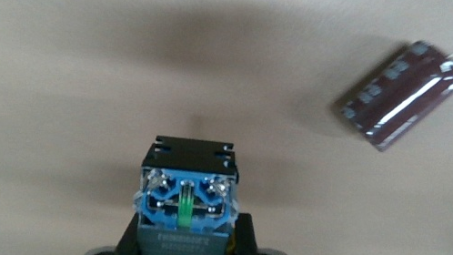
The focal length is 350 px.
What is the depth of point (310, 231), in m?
0.21
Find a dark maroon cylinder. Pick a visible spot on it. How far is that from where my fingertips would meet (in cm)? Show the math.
Where the fingertips would meet: at (194, 233), depth ≈ 16.4 cm
Dark maroon cylinder: at (402, 94), depth ≈ 16.5 cm
Ahead = object depth - fingertip depth = 16.5 - 16.4 = 0.1 cm
Right of the fingertips ≈ 9.8 cm
Down from the fingertips ≈ -6.5 cm
Total distance = sqrt(ahead^2 + right^2 + down^2) = sqrt(0.1^2 + 9.8^2 + (-6.5)^2) = 11.8 cm
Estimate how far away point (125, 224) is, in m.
0.21
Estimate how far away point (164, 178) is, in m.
0.13
